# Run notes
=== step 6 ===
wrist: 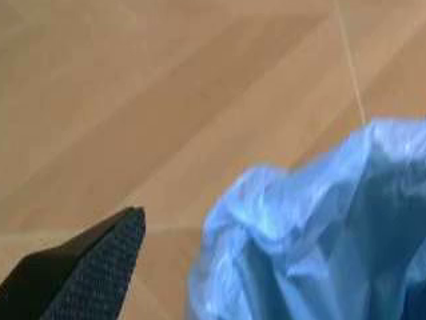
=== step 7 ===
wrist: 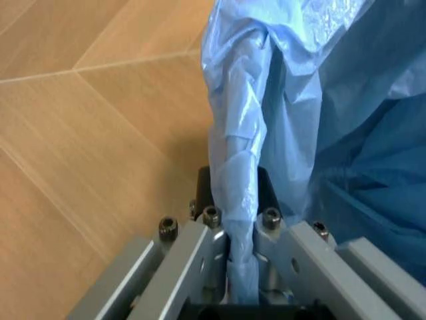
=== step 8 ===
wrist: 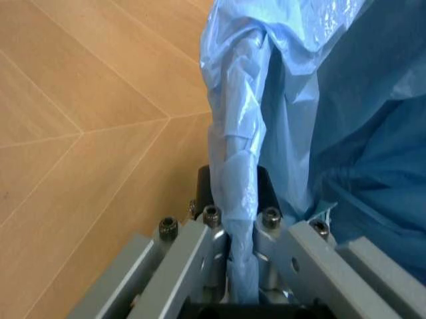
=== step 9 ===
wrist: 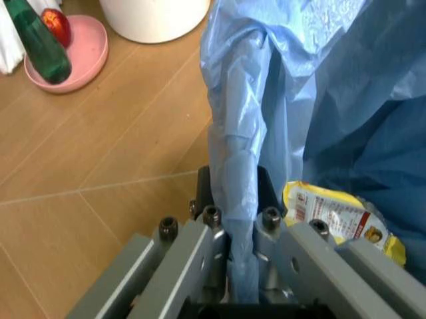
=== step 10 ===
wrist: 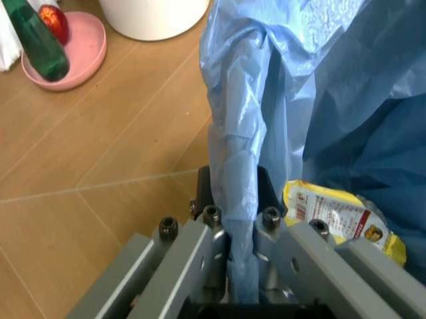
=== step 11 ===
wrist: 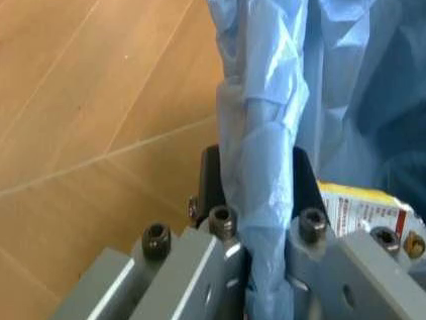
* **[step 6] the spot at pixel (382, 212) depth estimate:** 32.7 cm
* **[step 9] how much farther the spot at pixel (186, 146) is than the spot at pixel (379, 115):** 31.9 cm
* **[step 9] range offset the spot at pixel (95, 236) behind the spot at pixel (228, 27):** 34.0 cm
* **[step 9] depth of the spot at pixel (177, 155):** 49.1 cm
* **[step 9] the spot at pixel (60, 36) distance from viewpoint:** 55.9 cm
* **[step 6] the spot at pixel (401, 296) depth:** 33.7 cm
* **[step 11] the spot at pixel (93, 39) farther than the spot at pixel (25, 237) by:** 9.3 cm
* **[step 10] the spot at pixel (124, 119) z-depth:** 51.8 cm
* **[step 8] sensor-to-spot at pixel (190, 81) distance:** 54.4 cm
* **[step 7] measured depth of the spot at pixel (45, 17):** 39.8 cm
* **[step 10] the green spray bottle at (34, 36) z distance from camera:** 48.0 cm
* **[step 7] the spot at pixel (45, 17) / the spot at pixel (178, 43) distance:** 25.1 cm
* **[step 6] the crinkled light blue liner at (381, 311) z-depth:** 36.2 cm
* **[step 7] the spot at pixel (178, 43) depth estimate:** 40.0 cm
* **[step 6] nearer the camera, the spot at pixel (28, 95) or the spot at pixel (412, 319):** The spot at pixel (412, 319)
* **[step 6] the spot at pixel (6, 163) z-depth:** 70.5 cm
